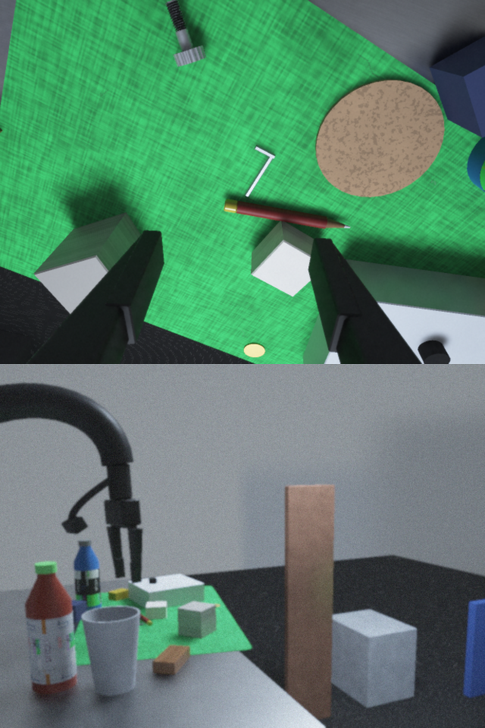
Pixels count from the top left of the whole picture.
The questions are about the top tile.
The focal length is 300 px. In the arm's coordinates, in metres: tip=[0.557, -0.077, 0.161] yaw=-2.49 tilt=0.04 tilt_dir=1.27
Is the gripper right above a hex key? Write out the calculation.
Hex key: at (262, 169)
Going straight down, the gripper lands at: (245, 160)
Offset right in the image ≈ 0.014 m
Offset up in the image ≈ -0.005 m
Image right, in the arm's axes = (cos(yaw), sin(yaw)) = (cos(-2.49), sin(-2.49)) = (-0.795, -0.606)
Image up, in the arm's axes = (-sin(yaw), cos(yaw)) = (0.606, -0.795)
Move = offset right × image right + offset up × image up = 0.014 × (-0.795, -0.606) + (-0.005) × (0.606, -0.795) = (-0.014, -0.005) m
New position = tip + move = (0.557, -0.077) + (-0.014, -0.005) = (0.543, -0.082) m
Length of the move = √((-0.014)² + (-0.005)²) = 0.015 m
Lined up (within 0.02 m)? 0.015 < 0.02, so yes
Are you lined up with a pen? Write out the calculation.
Pen: at (281, 214)
Going straight down, the gripper lands at: (245, 160)
Offset right in the image ≈ 0.031 m
Offset up in the image ≈ -0.041 m
Image right, in the arm's axes = (cos(yaw), sin(yaw)) = (cos(-2.49), sin(-2.49)) = (-0.795, -0.606)
Image up, in the arm's axes = (-sin(yaw), cos(yaw)) = (0.606, -0.795)
Move = offset right × image right + offset up × image up = 0.031 × (-0.795, -0.606) + (-0.041) × (0.606, -0.795) = (-0.049, 0.014) m
New position = tip + move = (0.557, -0.077) + (-0.049, 0.014) = (0.508, -0.063) m
Length of the move = √((-0.049)² + 0.014²) = 0.051 m
Lined up (within 0.02 m)? 0.051 ≥ 0.02, so no
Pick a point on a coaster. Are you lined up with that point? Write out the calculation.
Coaster: at (379, 138)
Going straight down, the gripper lands at: (245, 160)
Offset right in the image ≈ 0.094 m
Offset up in the image ≈ 0.025 m
Image right, in the arm's axes = (cos(yaw), sin(yaw)) = (cos(-2.49), sin(-2.49)) = (-0.795, -0.606)
Image up, in the arm's axes = (-sin(yaw), cos(yaw)) = (0.606, -0.795)
Move = offset right × image right + offset up × image up = 0.094 × (-0.795, -0.606) + 0.025 × (0.606, -0.795) = (-0.060, -0.077) m
New position = tip + move = (0.557, -0.077) + (-0.060, -0.077) = (0.497, -0.154) m
Length of the move = √((-0.060)² + (-0.077)²) = 0.098 m
Lined up (within 0.02 m)? 0.098 ≥ 0.02, so no
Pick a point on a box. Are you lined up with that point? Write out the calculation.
Box: at (420, 311)
Going straight down, the gripper lands at: (245, 160)
Offset right in the image ≈ 0.142 m
Offset up in the image ≈ -0.097 m
Image right, in the arm's axes = (cos(yaw), sin(yaw)) = (cos(-2.49), sin(-2.49)) = (-0.795, -0.606)
Image up, in the arm's axes = (-sin(yaw), cos(yaw)) = (0.606, -0.795)
Move = offset right × image right + offset up × image up = 0.142 × (-0.795, -0.606) + (-0.097) × (0.606, -0.795) = (-0.172, -0.009) m
New position = tip + move = (0.557, -0.077) + (-0.172, -0.009) = (0.385, -0.086) m
Length of the move = √((-0.172)² + (-0.009)²) = 0.172 m
Lined up (within 0.02 m)? 0.172 ≥ 0.02, so no
